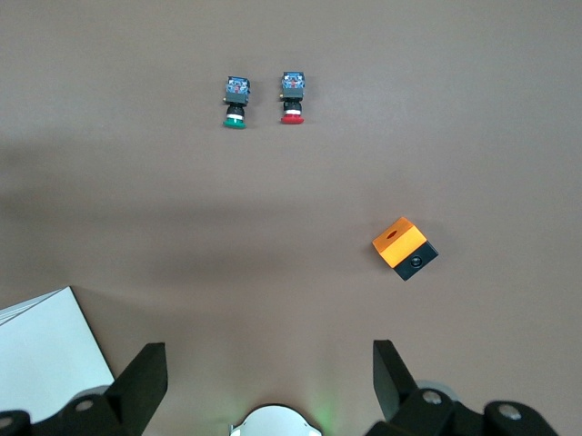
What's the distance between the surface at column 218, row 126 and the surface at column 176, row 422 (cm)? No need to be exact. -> 62
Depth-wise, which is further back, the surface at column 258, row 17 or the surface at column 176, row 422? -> surface at column 176, row 422
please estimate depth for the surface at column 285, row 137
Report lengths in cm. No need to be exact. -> 61
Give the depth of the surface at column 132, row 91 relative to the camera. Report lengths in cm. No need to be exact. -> 60
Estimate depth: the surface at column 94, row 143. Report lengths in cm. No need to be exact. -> 63
